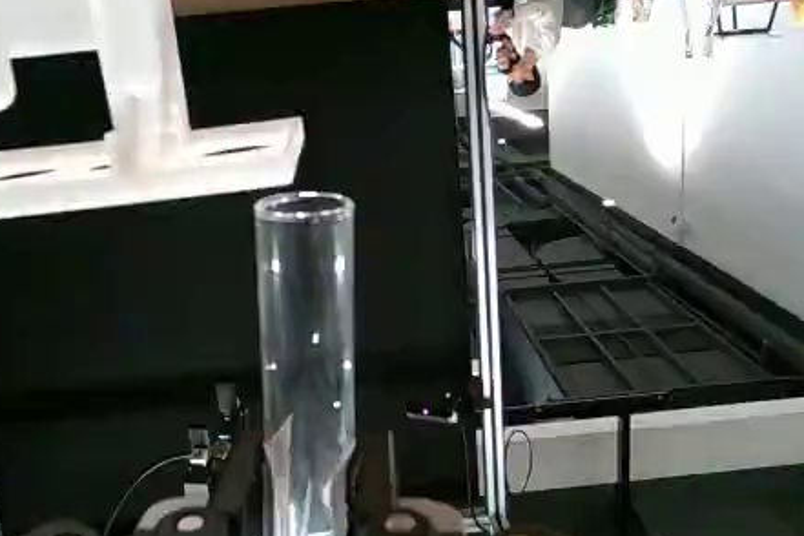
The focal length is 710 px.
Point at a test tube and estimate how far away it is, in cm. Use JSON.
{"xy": [301, 226], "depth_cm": 12.9}
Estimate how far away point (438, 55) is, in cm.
137.2
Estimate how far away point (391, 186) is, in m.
1.44
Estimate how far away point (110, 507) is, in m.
1.60
